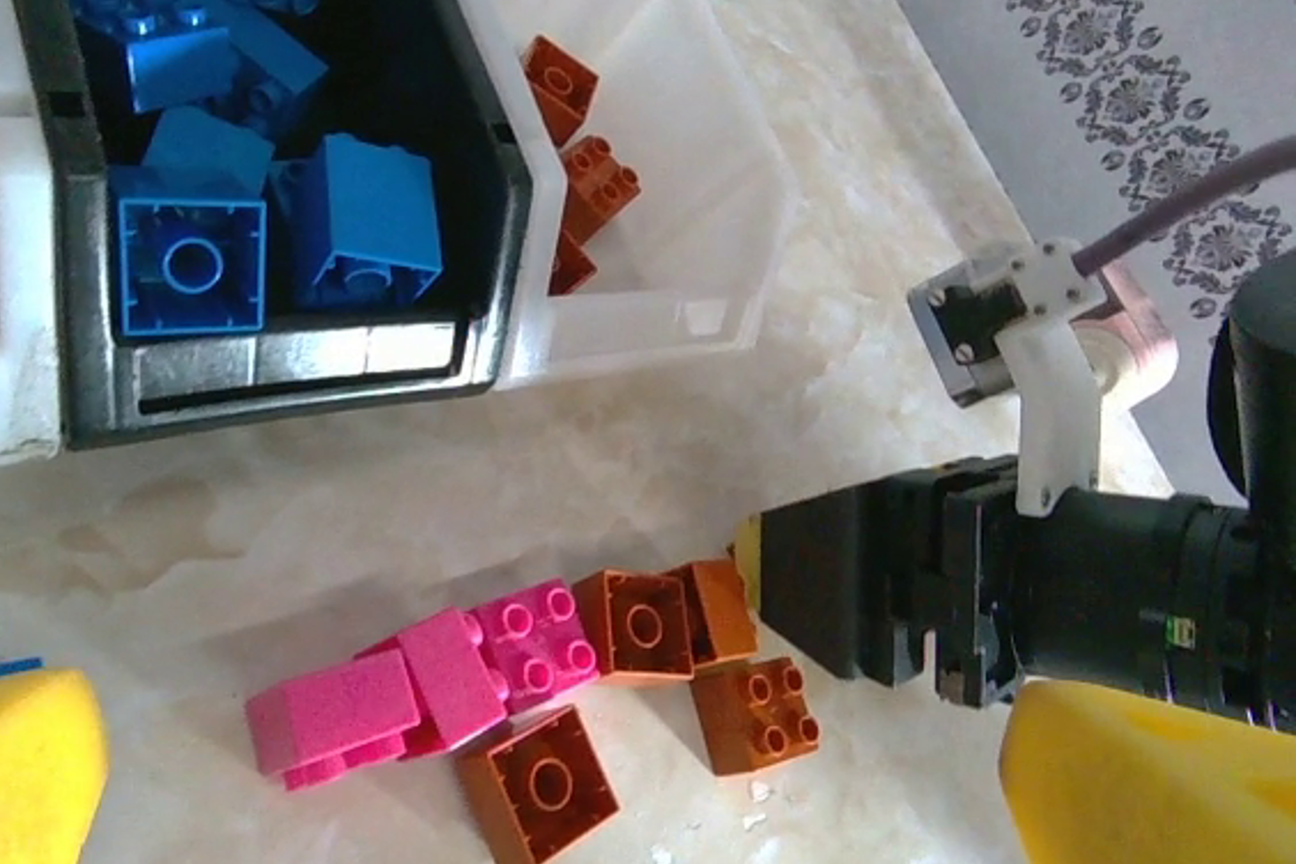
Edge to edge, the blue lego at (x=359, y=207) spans 0.04 m.
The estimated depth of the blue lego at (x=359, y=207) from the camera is 0.24 m.
